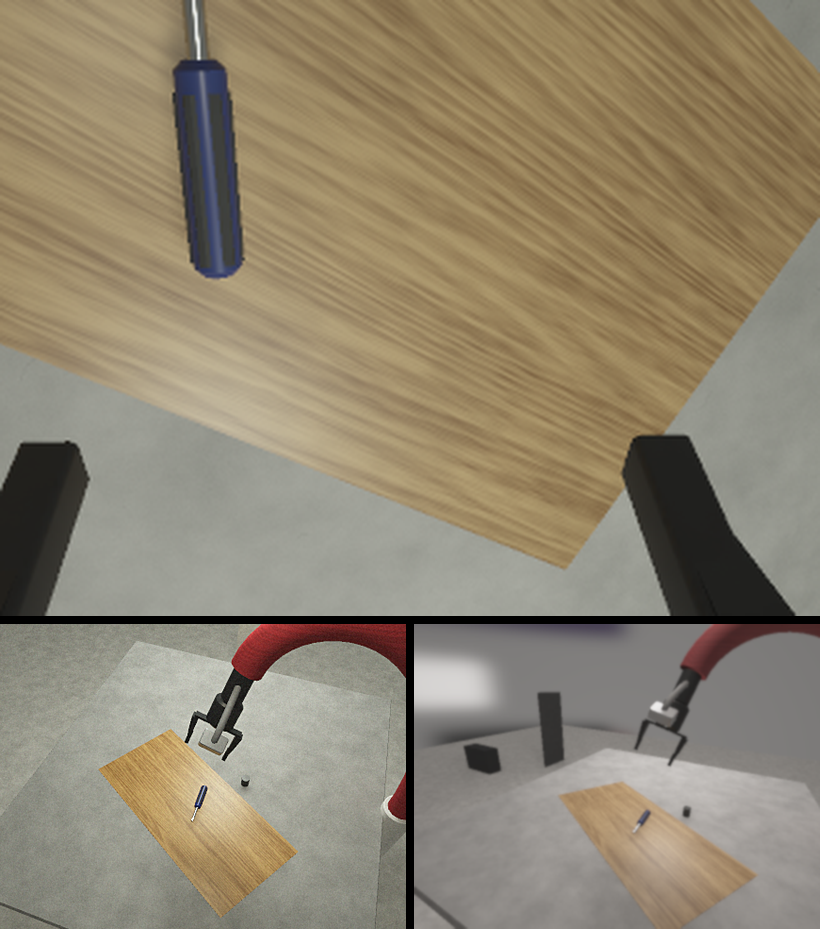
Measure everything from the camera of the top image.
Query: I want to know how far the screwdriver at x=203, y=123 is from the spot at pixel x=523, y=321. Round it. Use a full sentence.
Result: The distance of the screwdriver at x=203, y=123 from the spot at pixel x=523, y=321 is about 16 cm.
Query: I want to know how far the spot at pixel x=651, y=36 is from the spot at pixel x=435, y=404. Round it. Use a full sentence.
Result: The distance of the spot at pixel x=651, y=36 from the spot at pixel x=435, y=404 is about 17 cm.
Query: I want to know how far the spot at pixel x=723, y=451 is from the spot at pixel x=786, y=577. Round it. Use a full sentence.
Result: The distance of the spot at pixel x=723, y=451 from the spot at pixel x=786, y=577 is about 12 cm.
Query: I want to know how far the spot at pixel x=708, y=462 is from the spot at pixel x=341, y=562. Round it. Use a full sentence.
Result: The distance of the spot at pixel x=708, y=462 from the spot at pixel x=341, y=562 is about 20 cm.
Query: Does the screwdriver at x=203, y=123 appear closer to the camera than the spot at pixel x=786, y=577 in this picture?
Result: Yes
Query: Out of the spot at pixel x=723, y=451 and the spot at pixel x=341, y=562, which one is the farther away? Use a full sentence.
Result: Of the spot at pixel x=723, y=451 and the spot at pixel x=341, y=562, the more distant from the viewpoint is the spot at pixel x=723, y=451.
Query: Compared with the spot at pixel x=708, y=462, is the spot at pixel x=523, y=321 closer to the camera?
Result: Yes
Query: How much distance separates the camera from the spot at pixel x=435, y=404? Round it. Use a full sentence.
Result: The z-distance from the camera to the spot at pixel x=435, y=404 is 35 cm.
